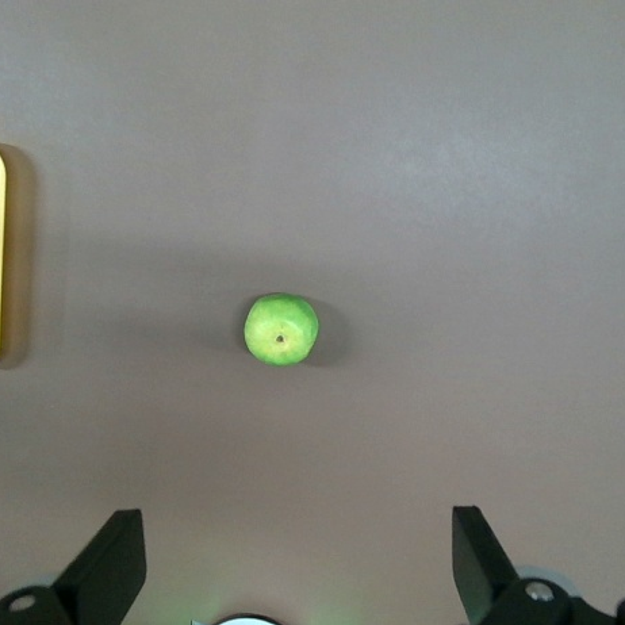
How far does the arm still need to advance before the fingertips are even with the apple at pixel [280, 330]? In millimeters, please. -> Along the tool axis, the apple at pixel [280, 330] sits beyond the tool tip by 380 millimeters.
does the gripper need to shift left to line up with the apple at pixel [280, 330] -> Yes.
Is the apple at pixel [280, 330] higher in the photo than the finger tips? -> Yes.
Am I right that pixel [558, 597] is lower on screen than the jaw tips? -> Yes.
